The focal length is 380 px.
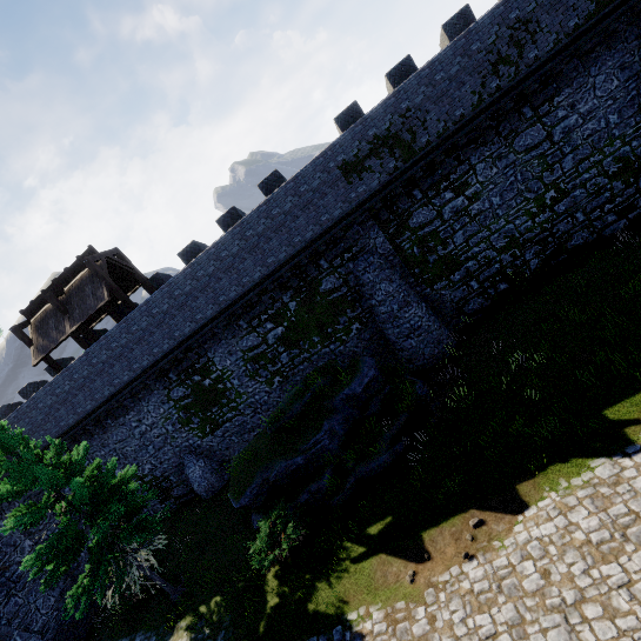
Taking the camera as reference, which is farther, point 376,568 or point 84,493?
point 84,493

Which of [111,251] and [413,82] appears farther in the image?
[111,251]

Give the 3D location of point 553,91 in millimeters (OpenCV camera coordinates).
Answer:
(8950, -8852, 15344)

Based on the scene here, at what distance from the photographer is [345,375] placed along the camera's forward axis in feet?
49.8

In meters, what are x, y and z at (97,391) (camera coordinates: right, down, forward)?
(-11.94, 3.77, 19.34)

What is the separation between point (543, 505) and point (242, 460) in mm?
11564

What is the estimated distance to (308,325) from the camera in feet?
61.1

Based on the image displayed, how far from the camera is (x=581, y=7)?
14.0 m

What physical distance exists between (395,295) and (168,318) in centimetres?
1081

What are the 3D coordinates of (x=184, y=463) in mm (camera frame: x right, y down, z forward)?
(-8134, 8506, 21617)

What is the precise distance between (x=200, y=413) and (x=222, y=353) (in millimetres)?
4015

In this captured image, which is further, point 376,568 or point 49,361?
point 49,361

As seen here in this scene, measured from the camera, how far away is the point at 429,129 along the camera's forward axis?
15301 millimetres

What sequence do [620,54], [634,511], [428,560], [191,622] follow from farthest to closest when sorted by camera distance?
[620,54] > [191,622] > [428,560] > [634,511]

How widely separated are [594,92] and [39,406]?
1162 inches

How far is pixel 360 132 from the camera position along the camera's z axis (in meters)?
15.3

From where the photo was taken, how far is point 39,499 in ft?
72.0

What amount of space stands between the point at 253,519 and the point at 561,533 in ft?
36.6

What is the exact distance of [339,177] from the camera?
52.0ft

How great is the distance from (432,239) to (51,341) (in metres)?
19.5

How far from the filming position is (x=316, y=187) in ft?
52.5

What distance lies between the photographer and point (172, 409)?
20322mm

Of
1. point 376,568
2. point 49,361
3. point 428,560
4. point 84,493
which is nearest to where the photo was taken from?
point 428,560
